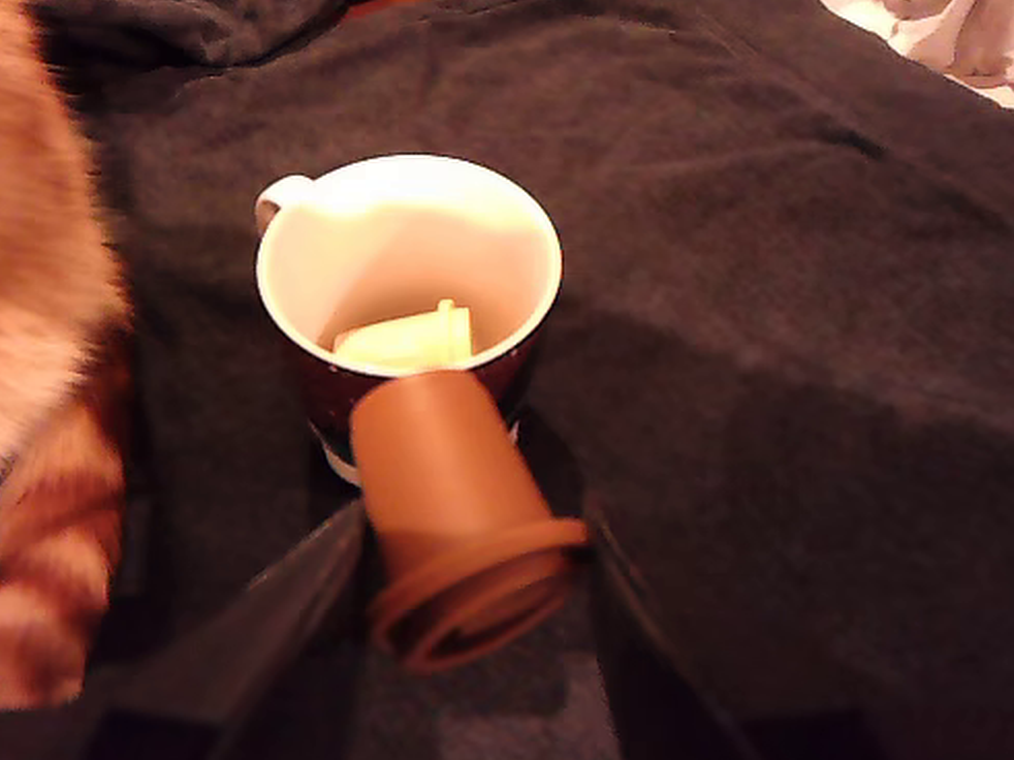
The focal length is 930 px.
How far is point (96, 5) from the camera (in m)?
0.386
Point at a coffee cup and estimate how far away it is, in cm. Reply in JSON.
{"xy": [409, 259], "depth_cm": 29.3}
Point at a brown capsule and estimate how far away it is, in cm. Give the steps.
Pixel: (449, 488)
Edges: (457, 370), (488, 651)
Apparent span = sqrt((488 - 457)^2 + (651 - 370)^2) = 283 px
True span: about 3.9 cm
Depth = focal length * true span / apparent span = 930 * 3.9 / 283 = 12.8 cm
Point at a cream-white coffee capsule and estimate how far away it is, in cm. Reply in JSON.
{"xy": [409, 337], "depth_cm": 27.1}
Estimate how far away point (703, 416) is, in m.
0.308
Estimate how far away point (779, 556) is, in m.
0.278
